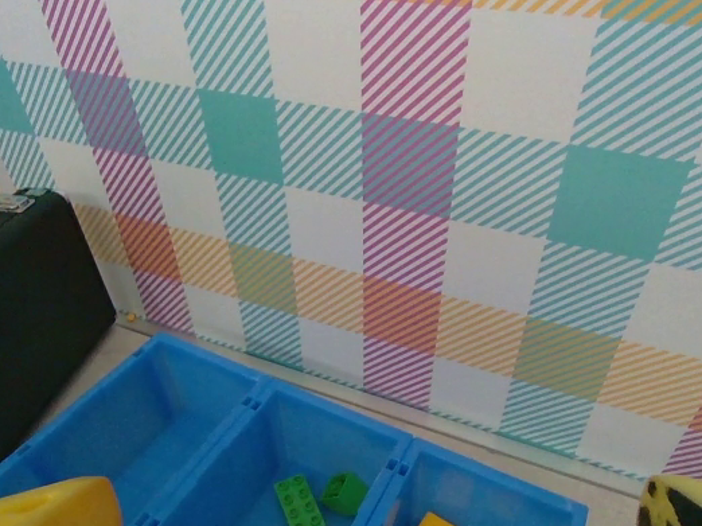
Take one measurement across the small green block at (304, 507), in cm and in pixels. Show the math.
True span: about 3.2 cm
Opposite edges: (286, 515), (317, 503)
Apparent span = sqrt((317 - 286)^2 + (515 - 503)^2) = 33 px
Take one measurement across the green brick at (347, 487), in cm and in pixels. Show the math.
True span: about 4.0 cm
Opposite edges: (335, 511), (354, 474)
Apparent span = sqrt((354 - 335)^2 + (511 - 474)^2) = 42 px
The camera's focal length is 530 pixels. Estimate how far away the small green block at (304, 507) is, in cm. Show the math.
Depth = focal length * true span / apparent span = 530 * 3.2 / 33 = 51.4 cm
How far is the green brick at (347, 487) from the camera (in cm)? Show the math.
Depth = focal length * true span / apparent span = 530 * 4.0 / 42 = 50.5 cm
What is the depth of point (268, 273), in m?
0.627
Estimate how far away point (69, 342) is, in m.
0.652
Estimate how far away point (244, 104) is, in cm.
50.1
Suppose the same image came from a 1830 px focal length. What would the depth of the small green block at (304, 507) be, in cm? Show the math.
Depth = focal length * true span / apparent span = 1830 * 3.2 / 33 = 177.5 cm
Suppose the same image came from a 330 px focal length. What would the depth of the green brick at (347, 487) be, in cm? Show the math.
Depth = focal length * true span / apparent span = 330 * 4.0 / 42 = 31.4 cm
